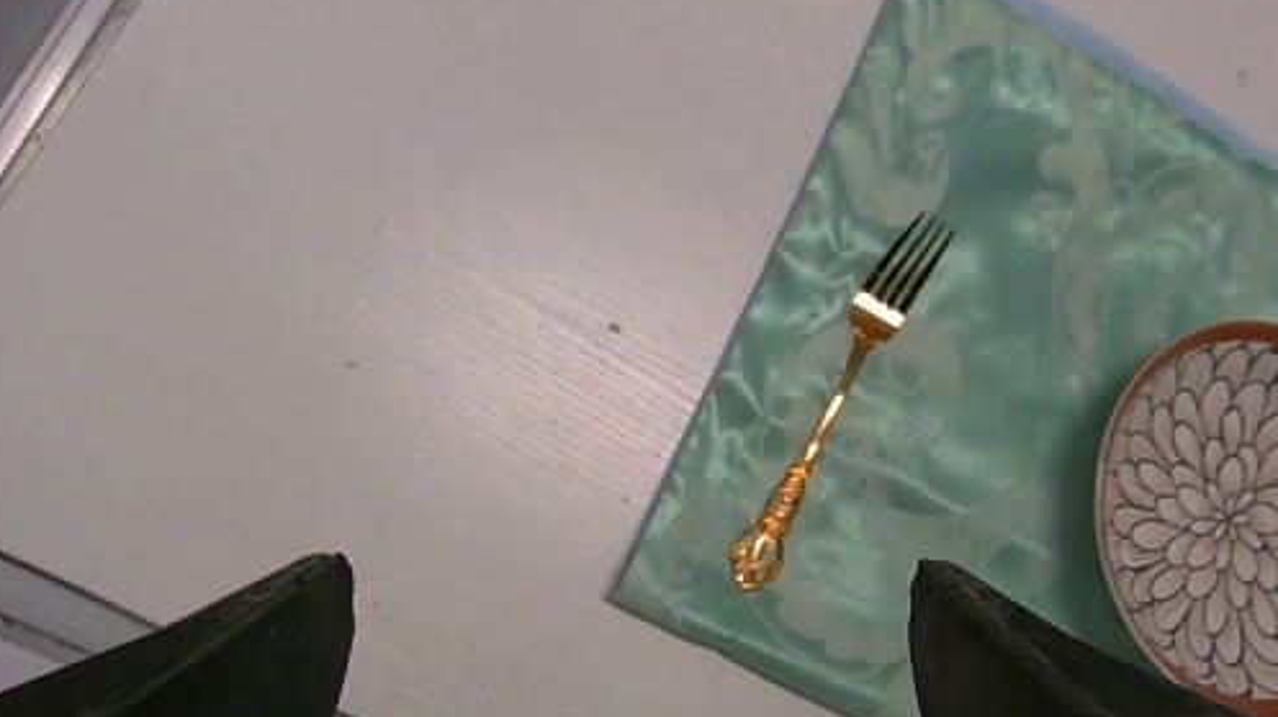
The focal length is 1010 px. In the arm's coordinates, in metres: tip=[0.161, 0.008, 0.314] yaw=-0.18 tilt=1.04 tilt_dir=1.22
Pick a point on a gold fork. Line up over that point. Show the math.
Gold fork: at (837, 407)
Where the gripper would land: (459, 596)
Gap right in the image ≈ 0.178 m
Gap up in the image ≈ 0.092 m
Image right, in the arm's axes = (cos(yaw), sin(yaw)) = (cos(-0.18), sin(-0.18)) = (0.984, -0.179)
Image up, in the arm's axes = (-sin(yaw), cos(yaw)) = (0.179, 0.984)
Move = gap right * image right + gap up * image up = 0.178 * (0.984, -0.179) + 0.092 * (0.179, 0.984) = (0.192, 0.059) m
Goal = tip + move = (0.161, 0.008) + (0.192, 0.059) = (0.353, 0.067) m
Distance to move = sqrt(0.192^2 + 0.059^2) = 0.201 m
Lined up to begin with (within 0.02 m)? 0.201 >= 0.02, so no
